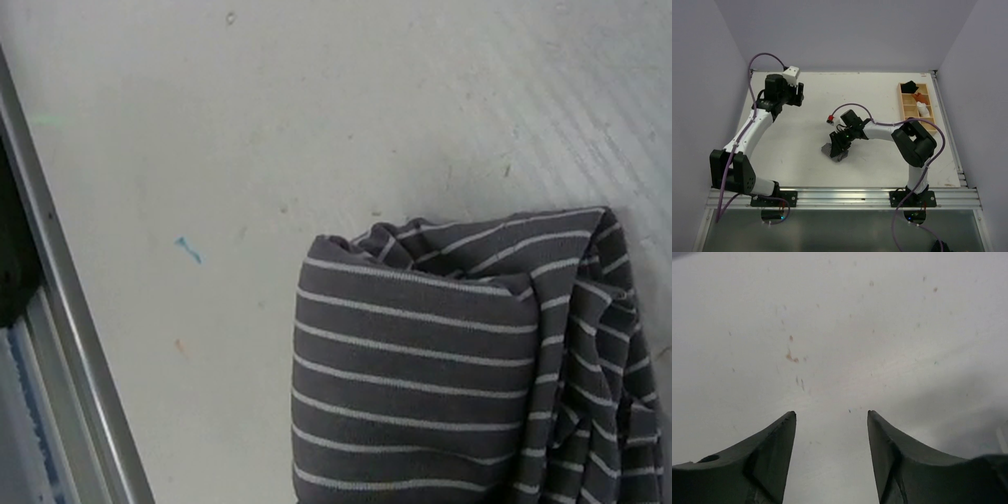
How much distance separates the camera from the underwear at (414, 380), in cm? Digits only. 9.5
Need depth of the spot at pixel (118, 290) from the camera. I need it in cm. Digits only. 27.9
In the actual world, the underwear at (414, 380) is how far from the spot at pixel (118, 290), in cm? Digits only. 21.0
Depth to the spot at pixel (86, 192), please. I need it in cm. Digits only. 27.7
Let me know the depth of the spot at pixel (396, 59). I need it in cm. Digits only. 14.8
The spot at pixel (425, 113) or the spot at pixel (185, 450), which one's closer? spot at pixel (425, 113)
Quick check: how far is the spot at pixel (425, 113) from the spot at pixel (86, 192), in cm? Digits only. 18.1
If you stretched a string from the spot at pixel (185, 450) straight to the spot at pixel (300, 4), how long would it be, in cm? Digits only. 19.1
